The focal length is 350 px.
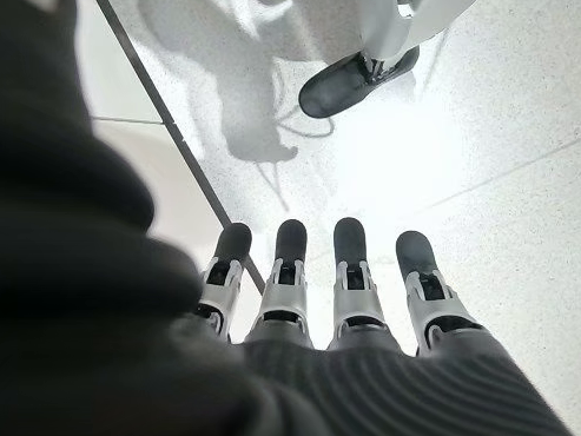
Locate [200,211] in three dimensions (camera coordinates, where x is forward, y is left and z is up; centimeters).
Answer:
(45.4, 11.7, 0.8)

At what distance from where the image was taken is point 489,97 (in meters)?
0.50

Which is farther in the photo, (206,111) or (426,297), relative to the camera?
(206,111)

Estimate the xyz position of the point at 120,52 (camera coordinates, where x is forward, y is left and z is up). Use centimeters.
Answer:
(45.0, 21.4, 20.8)

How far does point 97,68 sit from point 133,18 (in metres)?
0.22

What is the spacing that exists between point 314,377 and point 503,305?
0.60 m

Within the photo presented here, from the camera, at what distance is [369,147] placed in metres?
0.54

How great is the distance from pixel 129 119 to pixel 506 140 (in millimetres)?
503

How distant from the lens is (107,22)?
17.90 inches

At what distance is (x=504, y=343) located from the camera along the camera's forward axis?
1.843 feet

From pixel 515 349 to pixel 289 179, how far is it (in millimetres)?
462

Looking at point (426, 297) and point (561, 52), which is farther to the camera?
point (561, 52)

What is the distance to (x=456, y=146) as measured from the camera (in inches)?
20.52

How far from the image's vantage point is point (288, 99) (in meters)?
0.54

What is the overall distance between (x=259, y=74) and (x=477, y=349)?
1.764ft

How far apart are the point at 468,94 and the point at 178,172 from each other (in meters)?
0.41

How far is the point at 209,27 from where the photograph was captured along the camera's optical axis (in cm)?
54.0

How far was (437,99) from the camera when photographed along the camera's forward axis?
513mm

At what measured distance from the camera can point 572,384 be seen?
55.2 cm

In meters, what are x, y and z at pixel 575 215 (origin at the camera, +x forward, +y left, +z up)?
(0.509, -0.417, 0.004)
